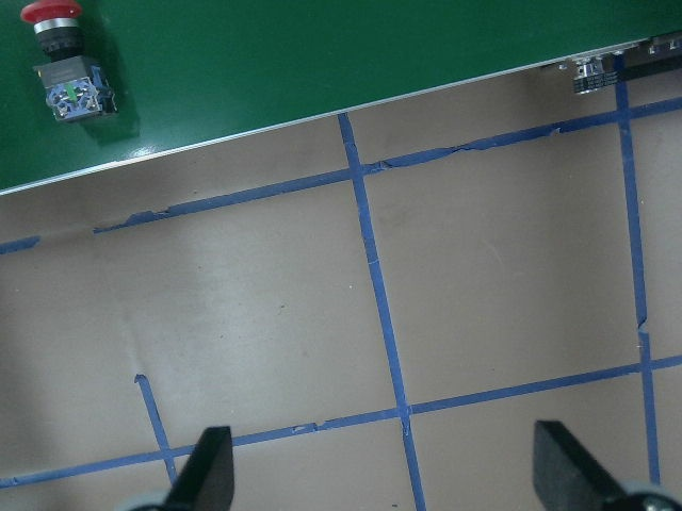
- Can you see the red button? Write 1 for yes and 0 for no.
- 1
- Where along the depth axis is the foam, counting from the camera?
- no foam in view
